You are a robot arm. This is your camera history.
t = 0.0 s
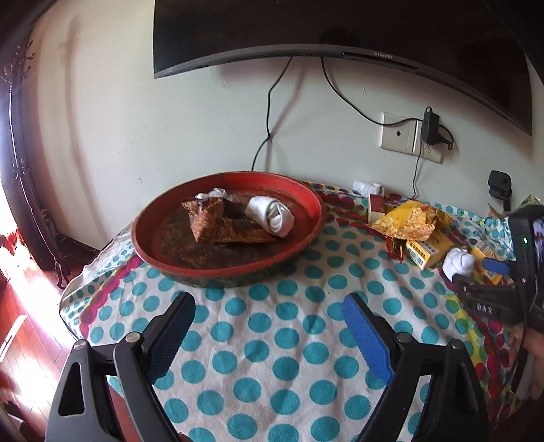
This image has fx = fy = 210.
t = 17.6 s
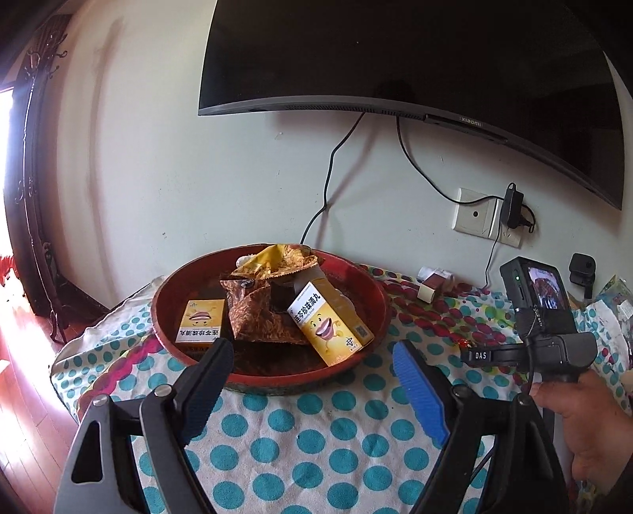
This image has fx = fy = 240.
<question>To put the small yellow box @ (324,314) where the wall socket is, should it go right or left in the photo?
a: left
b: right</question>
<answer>b</answer>
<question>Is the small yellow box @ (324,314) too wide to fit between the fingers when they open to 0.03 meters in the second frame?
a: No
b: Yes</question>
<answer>b</answer>
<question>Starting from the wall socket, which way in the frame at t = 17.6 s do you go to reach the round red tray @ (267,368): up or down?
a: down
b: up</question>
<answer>a</answer>
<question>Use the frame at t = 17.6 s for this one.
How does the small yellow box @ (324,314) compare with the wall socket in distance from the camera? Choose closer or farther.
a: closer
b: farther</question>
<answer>a</answer>
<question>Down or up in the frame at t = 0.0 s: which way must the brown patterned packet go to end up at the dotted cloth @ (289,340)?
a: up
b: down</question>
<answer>b</answer>
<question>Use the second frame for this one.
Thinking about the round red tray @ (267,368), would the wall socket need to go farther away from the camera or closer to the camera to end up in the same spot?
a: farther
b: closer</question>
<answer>b</answer>
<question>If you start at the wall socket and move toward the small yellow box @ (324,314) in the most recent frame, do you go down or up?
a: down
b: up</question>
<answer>a</answer>
